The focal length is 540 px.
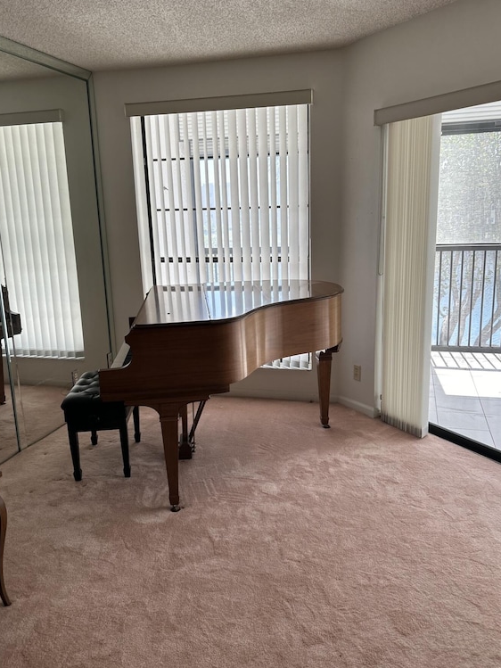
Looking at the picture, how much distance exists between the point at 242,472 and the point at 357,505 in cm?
69

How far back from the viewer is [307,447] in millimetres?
3363

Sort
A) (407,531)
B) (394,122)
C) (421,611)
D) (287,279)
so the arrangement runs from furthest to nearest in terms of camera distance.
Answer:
(287,279), (394,122), (407,531), (421,611)

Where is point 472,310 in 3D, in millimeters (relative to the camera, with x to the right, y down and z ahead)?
(2154, -225, 5243)

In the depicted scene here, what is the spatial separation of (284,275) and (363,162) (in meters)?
0.95

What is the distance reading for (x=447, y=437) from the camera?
3452 mm

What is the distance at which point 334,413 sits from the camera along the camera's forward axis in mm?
3894

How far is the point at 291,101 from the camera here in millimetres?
3667

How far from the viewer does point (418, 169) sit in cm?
318

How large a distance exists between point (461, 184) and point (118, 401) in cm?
392

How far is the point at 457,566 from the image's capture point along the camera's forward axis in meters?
2.24

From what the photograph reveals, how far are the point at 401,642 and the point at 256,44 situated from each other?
3.29m

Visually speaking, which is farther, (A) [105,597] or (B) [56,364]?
(B) [56,364]

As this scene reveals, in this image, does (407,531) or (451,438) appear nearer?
(407,531)

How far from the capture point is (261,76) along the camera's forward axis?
369cm

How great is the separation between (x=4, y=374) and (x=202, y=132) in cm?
214

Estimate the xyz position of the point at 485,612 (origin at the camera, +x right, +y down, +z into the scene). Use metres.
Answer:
(0.86, 1.02, 1.99)

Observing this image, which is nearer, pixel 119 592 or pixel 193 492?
pixel 119 592

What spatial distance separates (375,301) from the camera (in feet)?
12.0

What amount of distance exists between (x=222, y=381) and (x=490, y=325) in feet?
12.0

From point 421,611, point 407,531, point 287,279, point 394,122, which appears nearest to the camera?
point 421,611

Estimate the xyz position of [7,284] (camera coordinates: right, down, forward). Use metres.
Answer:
(-1.46, -0.30, 3.23)

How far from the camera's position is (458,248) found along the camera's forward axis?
5161mm
